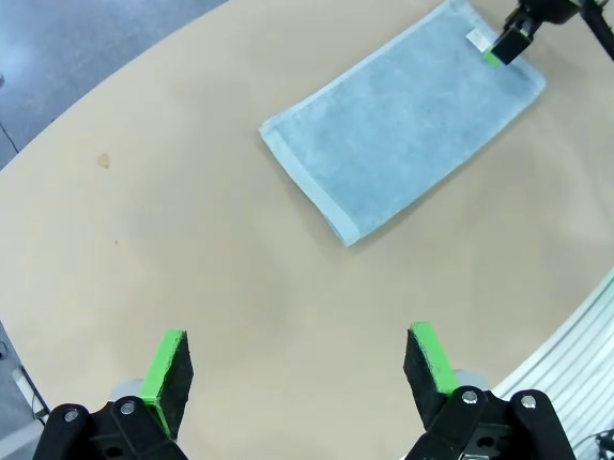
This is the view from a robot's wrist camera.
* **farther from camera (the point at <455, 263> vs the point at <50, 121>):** the point at <50, 121>
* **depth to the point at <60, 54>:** 1350 millimeters
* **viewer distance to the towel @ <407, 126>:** 435 millimeters
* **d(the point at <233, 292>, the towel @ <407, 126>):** 274 millimeters
